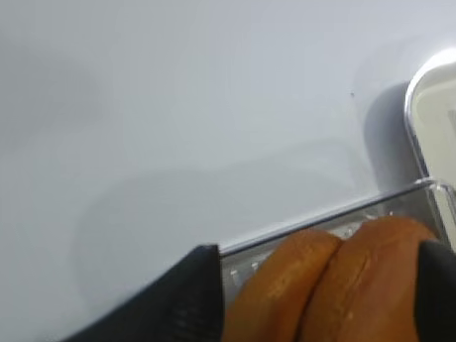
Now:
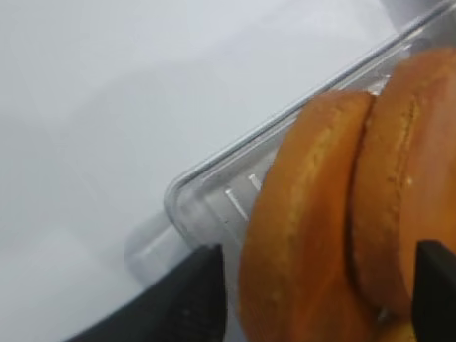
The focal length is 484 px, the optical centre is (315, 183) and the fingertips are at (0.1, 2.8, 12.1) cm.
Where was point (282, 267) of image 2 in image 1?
out of view
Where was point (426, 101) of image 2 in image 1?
[377, 258]
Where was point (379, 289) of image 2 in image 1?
out of view
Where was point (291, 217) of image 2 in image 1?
[255, 321]
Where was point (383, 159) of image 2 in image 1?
[334, 293]
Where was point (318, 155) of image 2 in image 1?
[286, 280]
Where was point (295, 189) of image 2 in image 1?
[263, 301]
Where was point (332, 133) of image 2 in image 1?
[301, 265]
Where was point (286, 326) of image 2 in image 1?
out of view
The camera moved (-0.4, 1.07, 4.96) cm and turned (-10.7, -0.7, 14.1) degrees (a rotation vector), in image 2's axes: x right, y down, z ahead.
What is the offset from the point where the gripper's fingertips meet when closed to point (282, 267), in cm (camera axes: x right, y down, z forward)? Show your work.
Same point in image 1: out of view, so can't triangulate
Depth ≈ 12.2 cm
Right of the camera = (x - centre x) × depth / focal length = (282 - 315) × 12.2 / 484 = -0.8 cm
Down from the camera = (y - centre y) × depth / focal length = (267 - 183) × 12.2 / 484 = 2.1 cm
From the fingertips = (right, down, depth) - fingertips = (-0.8, 2.1, 12.2) - (0.1, 2.8, 12.1) = (-0.9, -0.7, 0.1) cm
Would the fingertips close on that exact spot? yes
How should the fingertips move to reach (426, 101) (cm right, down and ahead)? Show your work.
Same point in image 1: (377, 258)
Lens distortion: small
Corrected for the turn = (377, 258) rotated by (10.7, 0.7, -14.1) degrees = (388, 150)
Parallax in y = 150 - 101 = 49 px
Pixels from centre = 150 - 183 = -33 px
Depth = (focal length × move down - pixels from centre × move ahead) / parallax = (484 × 1.07 - (-33) × 4.96) / 49 = (517.88 - (-163.68)) / 49 = 681.56 / 49 = 13.9 cm
Right of the camera = (x - centre x) × depth / focal length = (426 - 315) × 13.9 / 484 = 3.2 cm
Down from the camera = (y - centre y) × depth / focal length = (101 - 183) × 13.9 / 484 = -2.4 cm
From the fingertips = (right, down, depth) - fingertips = (3.2, -2.4, 13.9) - (0.1, 2.8, 12.1) = (3.1, -5.2, 1.8) cm
Would the fingertips close on that exact spot? no
